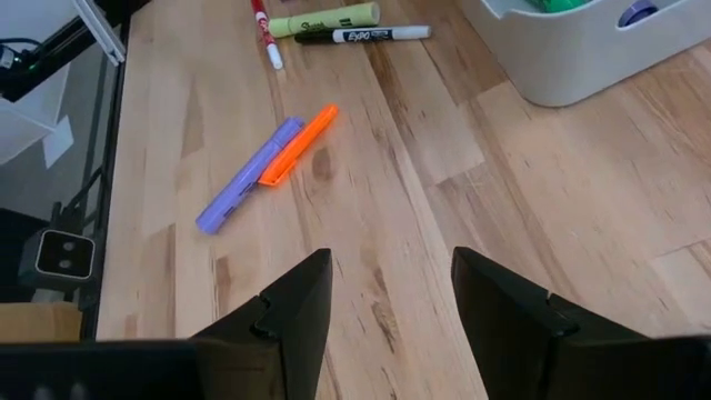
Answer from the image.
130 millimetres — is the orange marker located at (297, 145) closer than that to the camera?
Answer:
Nope.
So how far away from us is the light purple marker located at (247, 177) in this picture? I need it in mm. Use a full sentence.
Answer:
The depth of the light purple marker located at (247, 177) is 293 millimetres.
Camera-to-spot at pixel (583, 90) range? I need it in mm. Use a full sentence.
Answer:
From the lens, the spot at pixel (583, 90) is about 209 millimetres away.
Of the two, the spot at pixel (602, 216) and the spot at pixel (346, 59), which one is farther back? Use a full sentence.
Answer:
Comparing the spot at pixel (346, 59) and the spot at pixel (602, 216), the more distant object is the spot at pixel (346, 59).
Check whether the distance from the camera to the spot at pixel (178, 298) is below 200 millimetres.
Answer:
Nope.
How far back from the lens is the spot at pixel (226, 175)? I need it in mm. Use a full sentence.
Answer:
The spot at pixel (226, 175) is at a depth of 328 millimetres.
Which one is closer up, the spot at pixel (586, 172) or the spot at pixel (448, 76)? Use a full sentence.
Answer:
Looking at the spot at pixel (586, 172) and the spot at pixel (448, 76), what sits nearer the lens is the spot at pixel (586, 172).
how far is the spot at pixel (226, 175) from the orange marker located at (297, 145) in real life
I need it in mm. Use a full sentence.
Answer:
A straight line from the orange marker located at (297, 145) to the spot at pixel (226, 175) would be 83 millimetres long.
